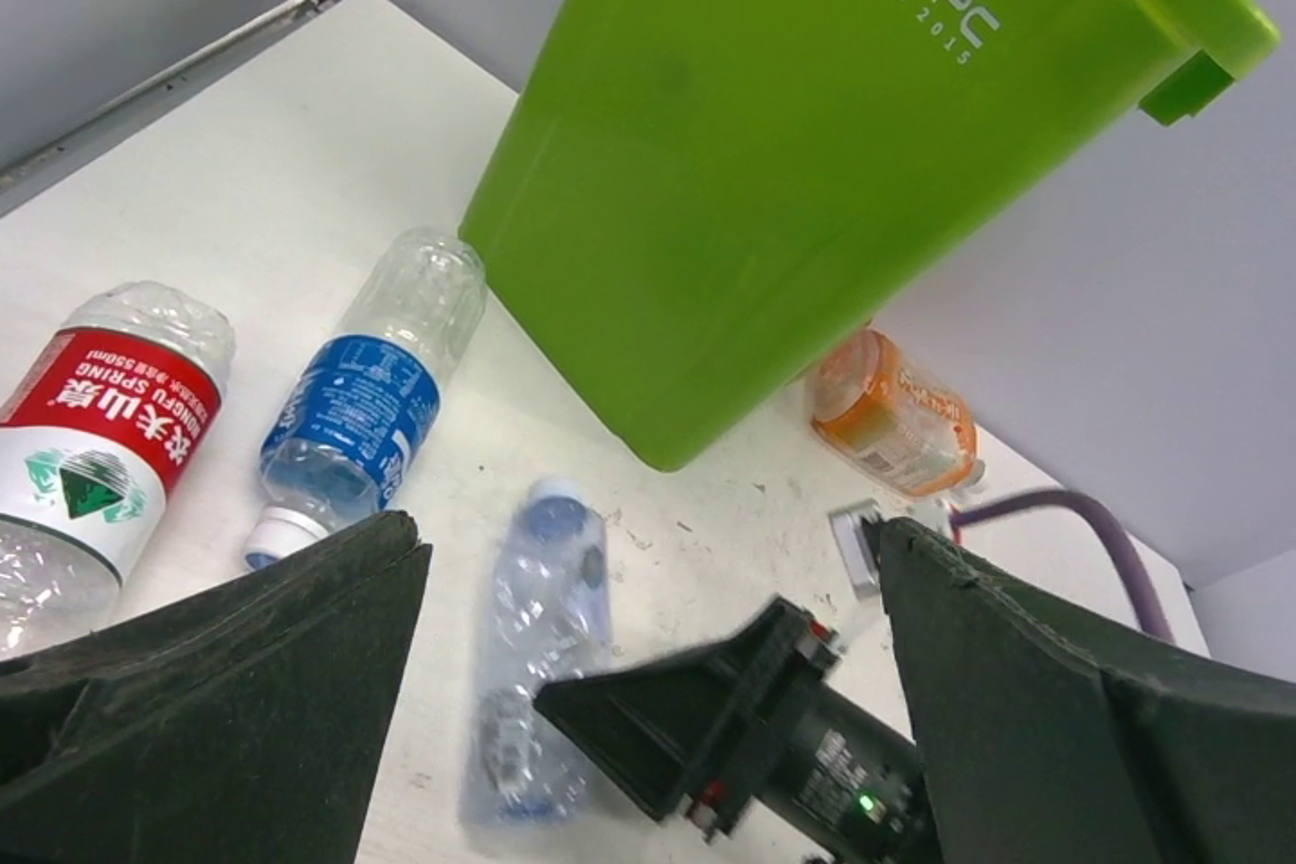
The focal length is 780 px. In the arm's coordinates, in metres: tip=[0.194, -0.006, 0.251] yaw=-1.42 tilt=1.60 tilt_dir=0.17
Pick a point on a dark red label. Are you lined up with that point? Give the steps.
Dark red label: at (114, 387)
Going straight down, the gripper lands at: (312, 826)
Error right in the image ≈ -0.127 m
Error up in the image ≈ 0.120 m
Image right, in the arm's axes = (cos(yaw), sin(yaw)) = (cos(-1.42), sin(-1.42)) = (0.150, -0.989)
Image up, in the arm's axes = (-sin(yaw), cos(yaw)) = (0.989, 0.150)
Move = error right × image right + error up × image up = -0.127 × (0.150, -0.989) + 0.120 × (0.989, 0.150) = (0.100, 0.144) m
Target = tip + move = (0.194, -0.006) + (0.100, 0.144) = (0.294, 0.138) m
Distance to move = √(0.100² + 0.144²) = 0.175 m
Lined up (within 0.02 m)? 0.175 ≥ 0.02, so no
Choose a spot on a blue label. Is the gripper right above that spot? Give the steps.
Blue label: at (362, 405)
Going straight down, the gripper lands at: (312, 826)
Error right in the image ≈ -0.042 m, ignoring height (the point only appears right of the landing spot because of the viewpoint)
Error up in the image ≈ 0.157 m
Image right, in the arm's axes = (cos(yaw), sin(yaw)) = (cos(-1.42), sin(-1.42)) = (0.150, -0.989)
Image up, in the arm's axes = (-sin(yaw), cos(yaw)) = (0.989, 0.150)
Move = error right × image right + error up × image up = -0.042 × (0.150, -0.989) + 0.157 × (0.989, 0.150) = (0.149, 0.065) m
Target = tip + move = (0.194, -0.006) + (0.149, 0.065) = (0.343, 0.059) m
Distance to move = √(0.149² + 0.065²) = 0.163 m
Lined up (within 0.02 m)? 0.163 ≥ 0.02, so no
